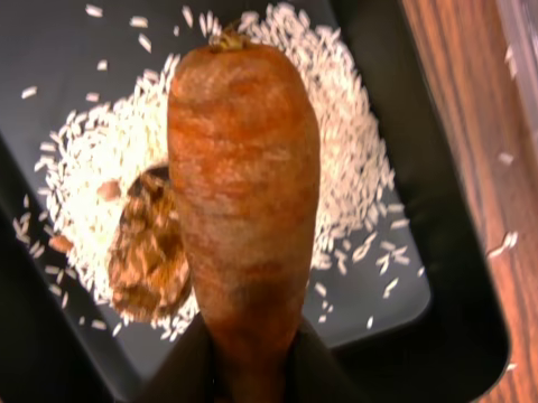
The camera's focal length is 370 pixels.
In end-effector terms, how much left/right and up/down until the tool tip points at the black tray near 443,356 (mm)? Adjust 78 mm to the right and 47 mm down.
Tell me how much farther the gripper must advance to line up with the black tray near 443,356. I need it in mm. 32 mm or so.
